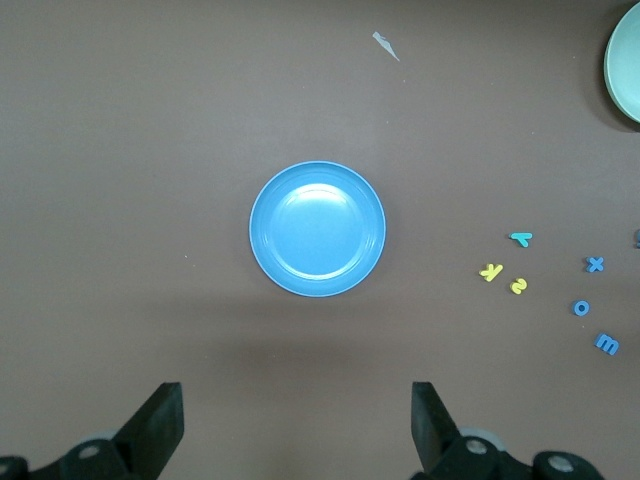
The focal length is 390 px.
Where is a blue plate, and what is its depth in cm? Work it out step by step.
Position in the image: (316, 224)
Endpoints: (269, 276), (365, 180)
Apparent size = √((365 - 269)² + (276 - 180)²) = 136 px
True size ≈ 19.8 cm
Distance = focal length · true size / apparent size = 390 · 19.8 / 136 = 56.8 cm
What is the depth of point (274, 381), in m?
0.603
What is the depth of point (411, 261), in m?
0.602
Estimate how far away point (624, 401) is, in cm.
64.9
